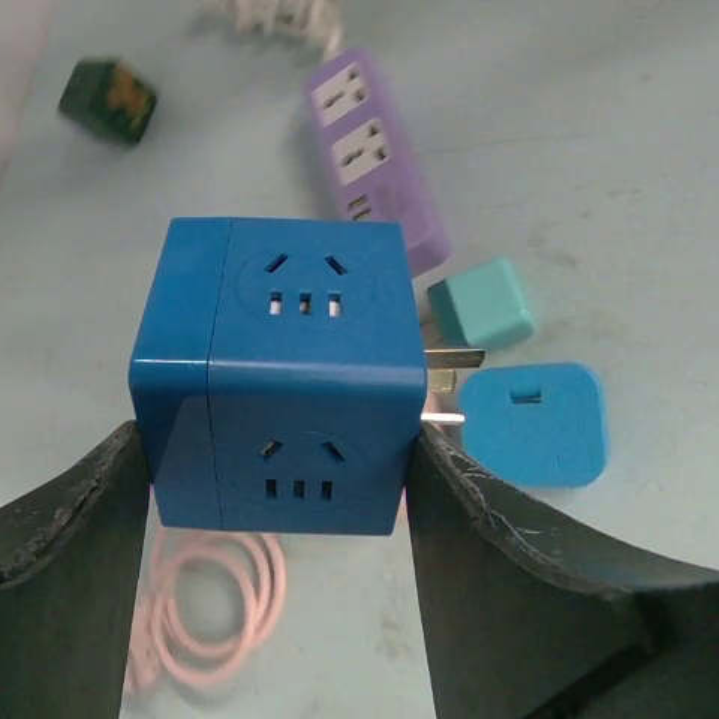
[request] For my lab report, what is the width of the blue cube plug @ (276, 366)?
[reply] around 2.2 in
